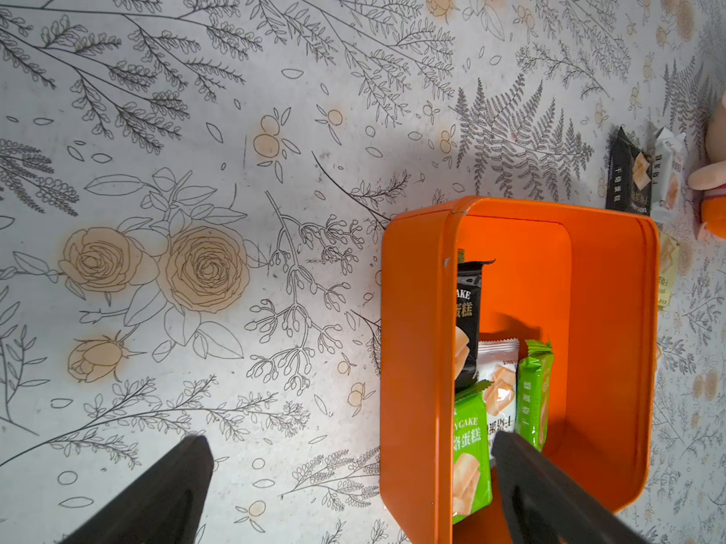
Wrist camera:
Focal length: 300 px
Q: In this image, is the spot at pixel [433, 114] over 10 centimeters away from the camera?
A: yes
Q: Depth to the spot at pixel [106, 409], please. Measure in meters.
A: 0.128 meters, roughly.
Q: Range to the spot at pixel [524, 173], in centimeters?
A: The spot at pixel [524, 173] sits about 24.7 centimeters away.
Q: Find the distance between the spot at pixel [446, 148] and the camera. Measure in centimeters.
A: The spot at pixel [446, 148] sits about 21.0 centimeters away.
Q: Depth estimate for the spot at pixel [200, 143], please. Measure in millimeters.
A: Approximately 141 millimeters.
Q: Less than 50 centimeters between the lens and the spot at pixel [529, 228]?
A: yes
